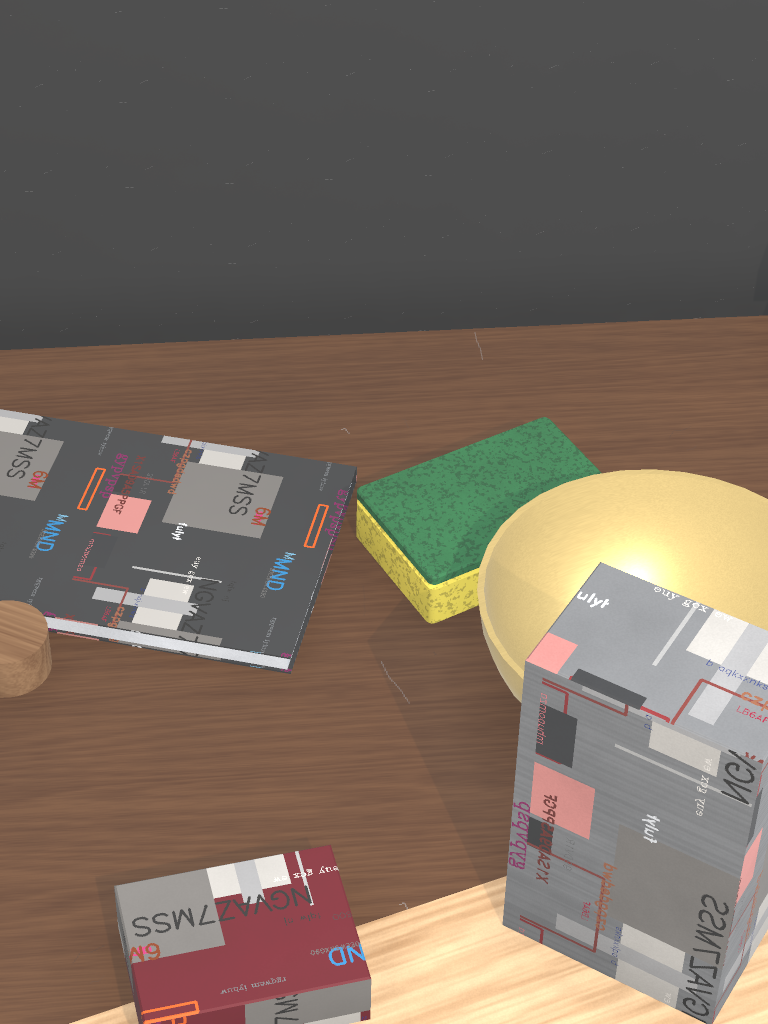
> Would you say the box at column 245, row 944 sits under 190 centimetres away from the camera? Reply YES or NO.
YES.
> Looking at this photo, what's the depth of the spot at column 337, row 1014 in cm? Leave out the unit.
91.0
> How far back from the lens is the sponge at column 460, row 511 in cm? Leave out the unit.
109.0
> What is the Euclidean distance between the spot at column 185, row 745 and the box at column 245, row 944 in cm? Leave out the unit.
13.6
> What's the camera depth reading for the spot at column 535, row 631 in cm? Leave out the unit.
105.4
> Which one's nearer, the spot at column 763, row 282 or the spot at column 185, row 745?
spot at column 185, row 745
